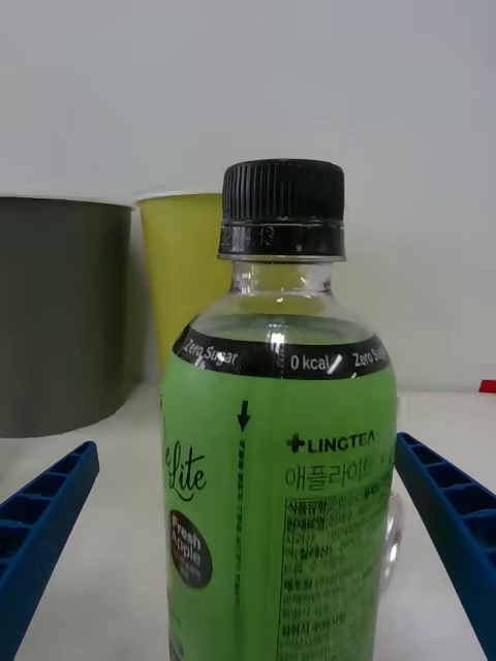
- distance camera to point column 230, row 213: 3.8 inches
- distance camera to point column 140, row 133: 18.4 inches
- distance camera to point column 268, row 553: 3.4 inches
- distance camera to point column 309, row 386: 3.2 inches
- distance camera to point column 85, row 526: 10.8 inches
